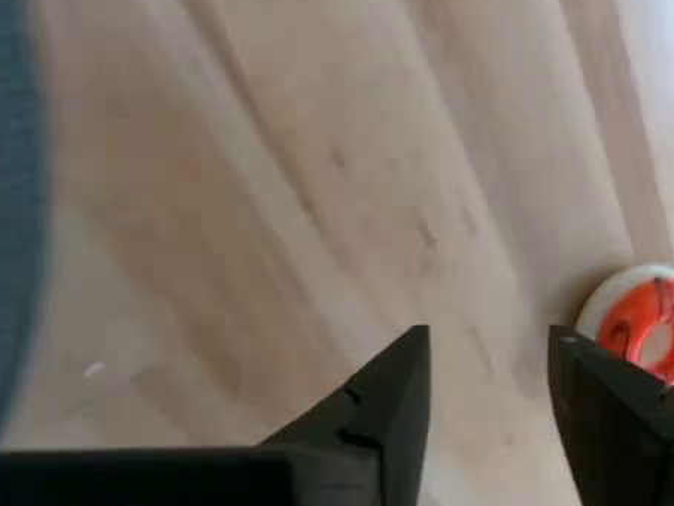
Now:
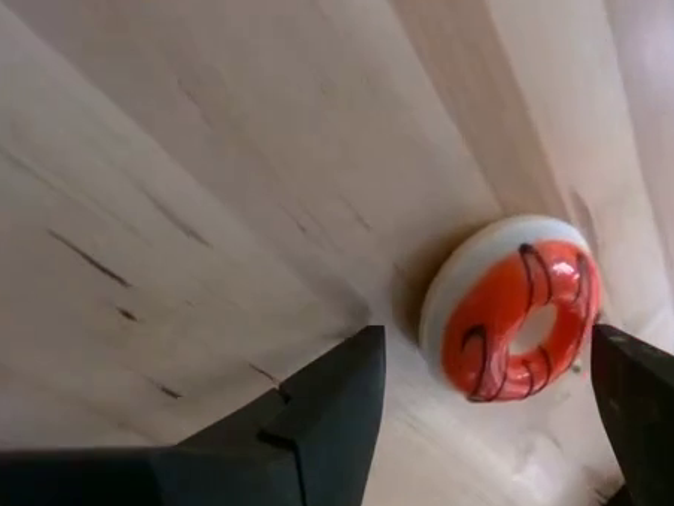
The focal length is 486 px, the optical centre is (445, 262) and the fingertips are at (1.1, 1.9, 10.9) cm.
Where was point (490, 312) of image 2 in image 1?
[634, 316]
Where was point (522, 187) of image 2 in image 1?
[653, 248]
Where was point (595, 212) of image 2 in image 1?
out of view
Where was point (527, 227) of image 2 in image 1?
[657, 268]
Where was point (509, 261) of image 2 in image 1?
[646, 285]
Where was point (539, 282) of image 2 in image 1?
[666, 304]
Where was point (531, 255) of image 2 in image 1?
[661, 284]
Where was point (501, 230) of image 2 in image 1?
[640, 268]
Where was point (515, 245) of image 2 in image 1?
[650, 276]
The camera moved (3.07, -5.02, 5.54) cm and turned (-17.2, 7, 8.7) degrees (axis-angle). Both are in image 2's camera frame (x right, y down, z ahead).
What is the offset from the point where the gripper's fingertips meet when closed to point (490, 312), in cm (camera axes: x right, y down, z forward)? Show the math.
In image 1: (634, 316)
Lens distortion: small
Without the rotation = (634, 316) rotated by (17.2, -7, -8.7) degrees = (566, 145)
Shift in y = 145 - 312 = -167 px
Pixels from centre = 145 - 262 = -117 px
Depth = (focal length * move down - pixels from centre * move ahead) / shift = (486 * (-5.02) - (-117) * 5.54) / (-167) = (-2439.72 - (-648.18)) / (-167) = -1791.54 / (-167) = 10.7 cm
Right of the camera = (x - centre x) * depth / focal length = (490 - 445) * 10.7 / 486 = 1.0 cm
Down from the camera = (y - centre y) * depth / focal length = (312 - 262) * 10.7 / 486 = 1.1 cm
From the fingertips = (right, down, depth) - fingertips = (1.0, 1.1, 10.7) - (1.1, 1.9, 10.9) = (-0.1, -0.8, -0.2) cm
Would closing now pinch that exact spot? yes
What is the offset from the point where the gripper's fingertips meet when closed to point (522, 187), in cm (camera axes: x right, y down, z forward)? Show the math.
In image 1: (653, 248)
Lens distortion: small
Without the rotation = (653, 248) rotated by (17.2, -7, -8.7) degrees = (581, 72)
Shift in y = 72 - 187 = -115 px
Pixels from centre = 72 - 262 = -190 px
Depth = (focal length * move down - pixels from centre * move ahead) / shift = (486 * (-5.02) - (-190) * 5.54) / (-115) = (-2439.72 - (-1052.6)) / (-115) = -1387.12 / (-115) = 12.1 cm
Right of the camera = (x - centre x) * depth / focal length = (522 - 445) * 12.1 / 486 = 1.9 cm
Down from the camera = (y - centre y) * depth / focal length = (187 - 262) * 12.1 / 486 = -1.9 cm
From the fingertips = (right, down, depth) - fingertips = (1.9, -1.9, 12.1) - (1.1, 1.9, 10.9) = (0.8, -3.8, 1.2) cm
Would closing now pinch that exact spot? no
